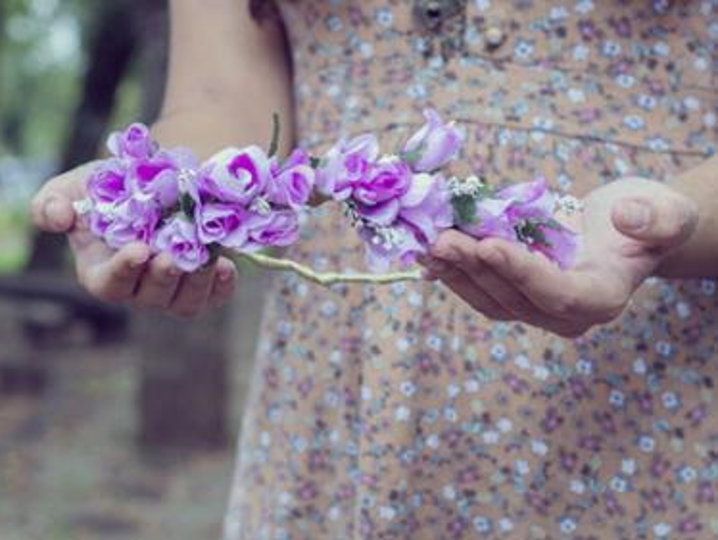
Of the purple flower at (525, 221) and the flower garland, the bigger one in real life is the flower garland.
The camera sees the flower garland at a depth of 70.3 centimeters.
